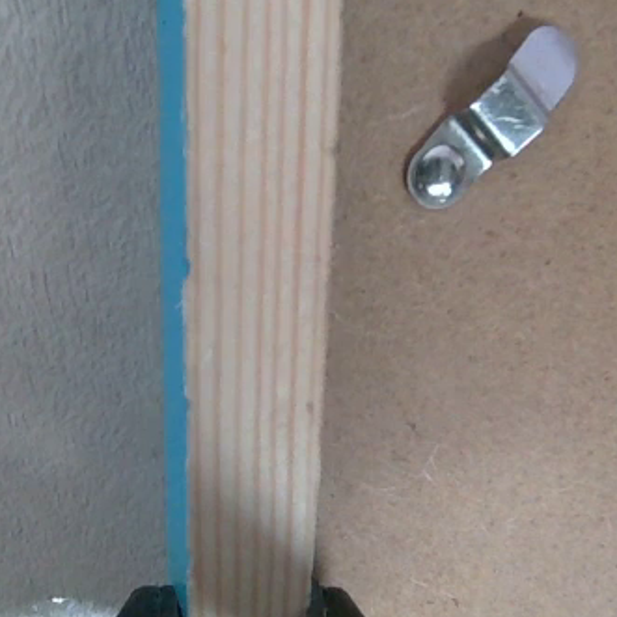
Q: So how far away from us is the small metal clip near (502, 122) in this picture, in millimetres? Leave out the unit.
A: 82
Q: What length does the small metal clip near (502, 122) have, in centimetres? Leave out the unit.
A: 2.5
